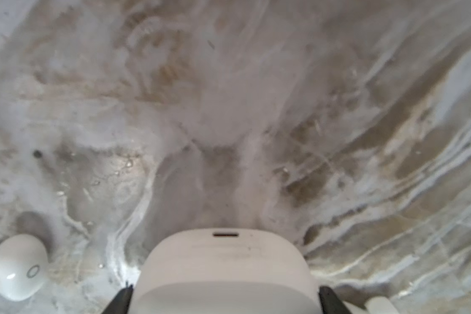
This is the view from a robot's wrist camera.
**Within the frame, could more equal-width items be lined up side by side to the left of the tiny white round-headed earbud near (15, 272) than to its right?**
no

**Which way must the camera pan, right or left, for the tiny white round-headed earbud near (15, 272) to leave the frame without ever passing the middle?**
right

